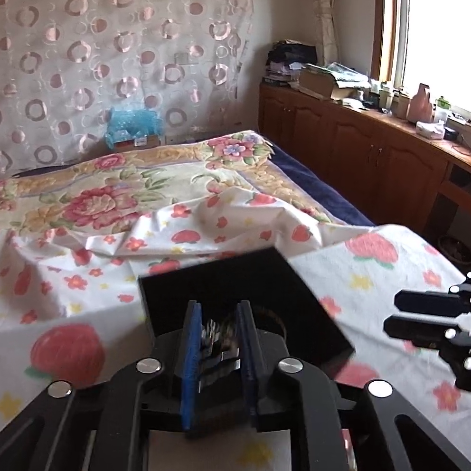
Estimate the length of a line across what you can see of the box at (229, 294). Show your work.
Real span ≈ 14.9 cm
Edges: (146, 276), (331, 318)
Apparent span = sqrt((331 - 146)^2 + (318 - 276)^2) = 190 px
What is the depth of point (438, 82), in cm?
122.3
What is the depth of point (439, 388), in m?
0.19
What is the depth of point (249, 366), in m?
0.08
